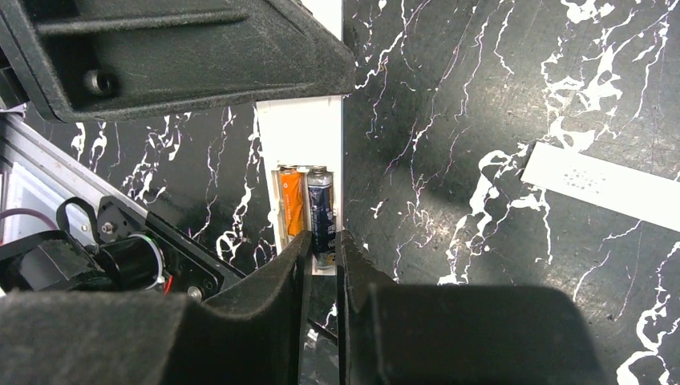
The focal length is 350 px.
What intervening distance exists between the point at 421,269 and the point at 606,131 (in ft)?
0.533

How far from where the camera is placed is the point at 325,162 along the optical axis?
0.414 feet

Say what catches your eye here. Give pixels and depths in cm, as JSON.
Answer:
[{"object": "remote control", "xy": [301, 132], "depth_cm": 12.0}, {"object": "table", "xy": [481, 80], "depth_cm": 25.0}]

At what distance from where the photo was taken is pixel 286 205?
13.6cm

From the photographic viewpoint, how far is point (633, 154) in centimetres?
22.3

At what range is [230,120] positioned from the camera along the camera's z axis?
1.119 ft

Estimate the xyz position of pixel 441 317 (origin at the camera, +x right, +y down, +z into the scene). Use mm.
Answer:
(10, 11, 33)

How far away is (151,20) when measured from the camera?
8.8 centimetres

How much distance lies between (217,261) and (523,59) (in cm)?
33.9

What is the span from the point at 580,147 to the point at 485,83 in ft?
0.254

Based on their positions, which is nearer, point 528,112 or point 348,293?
point 348,293

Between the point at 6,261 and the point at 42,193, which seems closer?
the point at 6,261

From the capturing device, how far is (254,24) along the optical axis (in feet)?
0.308

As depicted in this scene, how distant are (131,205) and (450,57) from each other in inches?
15.36

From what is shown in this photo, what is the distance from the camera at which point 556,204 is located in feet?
0.800

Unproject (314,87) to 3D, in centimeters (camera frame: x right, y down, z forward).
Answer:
(-0.8, -3.3, 10.4)

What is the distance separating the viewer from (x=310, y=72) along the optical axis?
0.102 m

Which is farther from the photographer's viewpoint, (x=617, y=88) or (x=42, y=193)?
(x=42, y=193)
